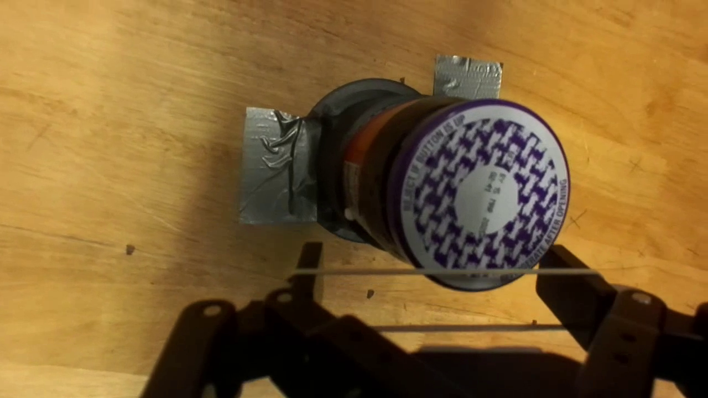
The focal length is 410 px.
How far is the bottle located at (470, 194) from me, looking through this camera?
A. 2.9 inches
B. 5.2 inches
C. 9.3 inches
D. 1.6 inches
B
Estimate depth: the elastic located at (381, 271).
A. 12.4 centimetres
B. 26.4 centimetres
B
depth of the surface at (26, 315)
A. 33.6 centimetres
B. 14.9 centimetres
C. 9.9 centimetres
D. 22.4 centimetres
D
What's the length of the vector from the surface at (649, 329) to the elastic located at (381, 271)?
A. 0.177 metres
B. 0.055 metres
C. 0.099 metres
A
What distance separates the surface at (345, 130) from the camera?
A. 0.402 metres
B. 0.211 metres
B
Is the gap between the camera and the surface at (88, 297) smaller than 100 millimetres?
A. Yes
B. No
B
